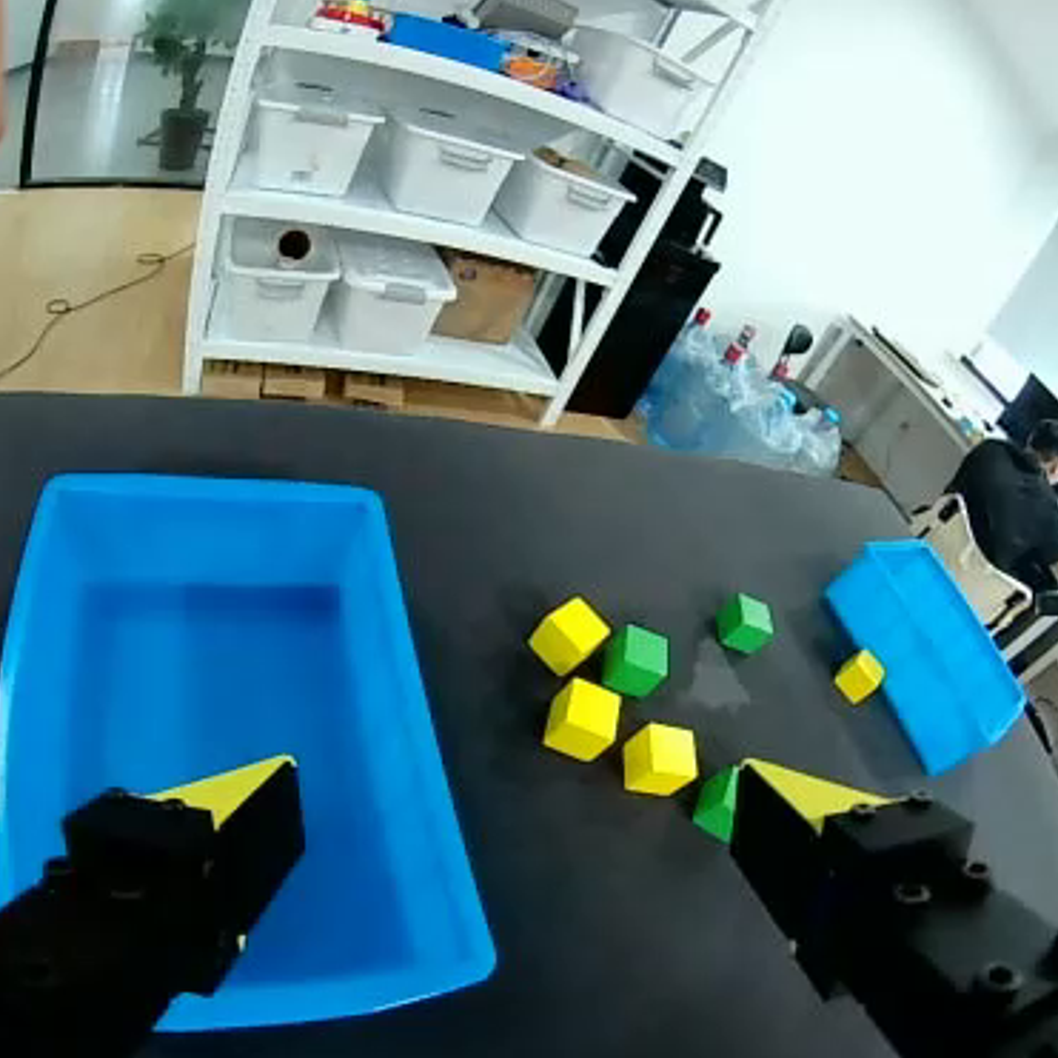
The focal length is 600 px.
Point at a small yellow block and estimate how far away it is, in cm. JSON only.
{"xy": [663, 751], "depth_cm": 30.9}
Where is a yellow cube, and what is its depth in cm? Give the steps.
Location: (586, 714)
Edge pixels: (572, 753), (595, 685)
Size in pixels = √((595 − 572)² + (753 − 685)²) = 72 px
Actual size ≈ 3.9 cm
Depth = focal length × actual size ÷ size in pixels = 600 × 3.9 ÷ 72 = 32.5 cm
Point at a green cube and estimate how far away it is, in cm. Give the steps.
Location: (637, 663)
Edge pixels: (627, 695), (644, 629)
Size in pixels = √((644 − 627)² + (695 − 629)²) = 68 px
Actual size ≈ 4.2 cm
Depth = focal length × actual size ÷ size in pixels = 600 × 4.2 ÷ 68 = 37.1 cm
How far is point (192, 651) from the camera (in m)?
0.27
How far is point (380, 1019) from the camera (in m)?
0.19
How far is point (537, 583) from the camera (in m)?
0.40
